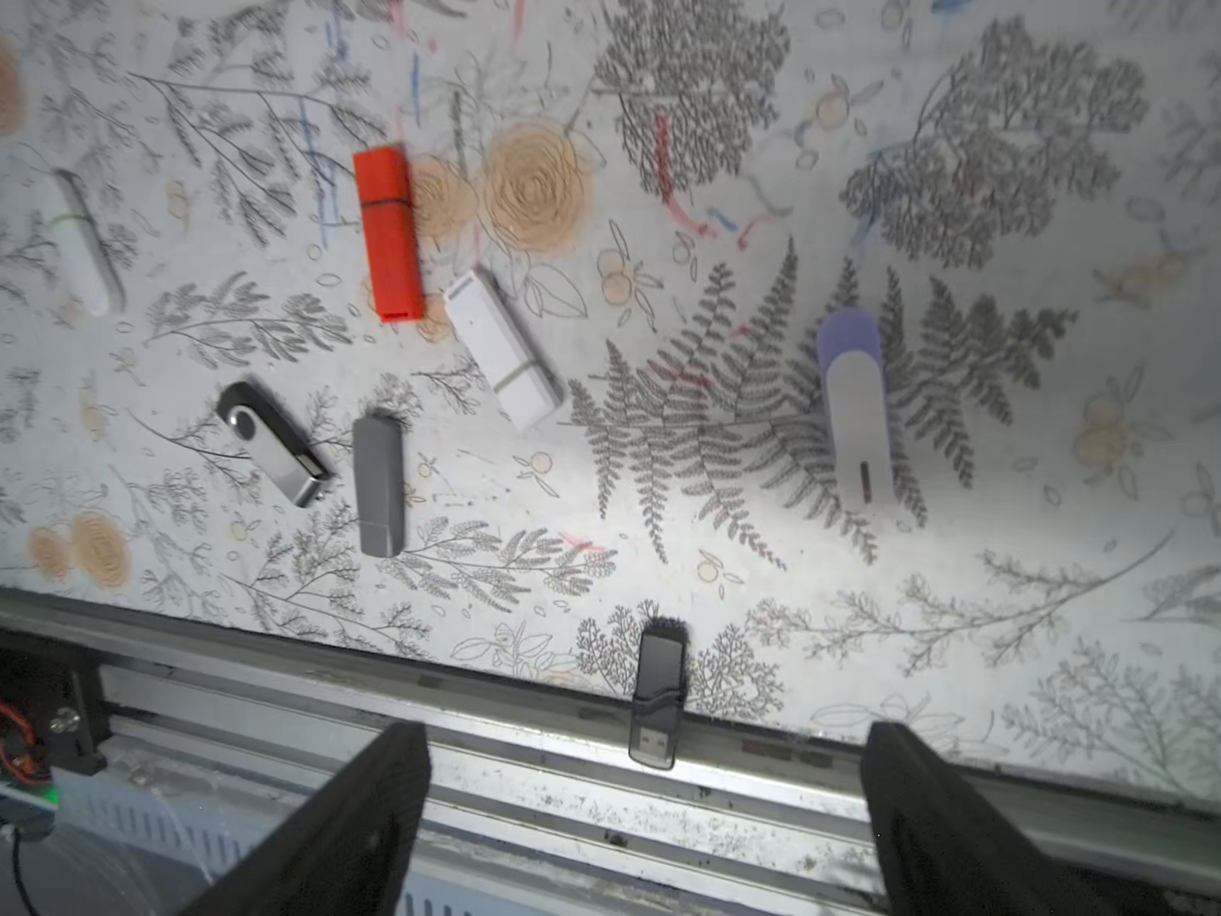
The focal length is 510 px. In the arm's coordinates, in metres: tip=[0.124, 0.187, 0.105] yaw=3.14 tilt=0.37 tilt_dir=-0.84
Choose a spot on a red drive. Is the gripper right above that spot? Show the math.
Red drive: at (385, 195)
Where the gripper would land: (716, 553)
Offset right in the image ≈ -0.120 m
Offset up in the image ≈ 0.119 m
Image right, in the arm's axes = (cos(yaw), sin(yaw)) = (cos(3.14), sin(3.14)) = (-1.000, 0.002)
Image up, in the arm's axes = (-sin(yaw), cos(yaw)) = (-0.002, -1.000)
Move = offset right × image right + offset up × image up = -0.120 × (-1.000, 0.002) + 0.119 × (-0.002, -1.000) = (0.120, -0.119) m
Target = tip + move = (0.124, 0.187) + (0.120, -0.119) = (0.244, 0.068) m
Length of the move = √(0.120² + (-0.119)²) = 0.169 m
Lined up (within 0.02 m)? 0.169 ≥ 0.02, so no
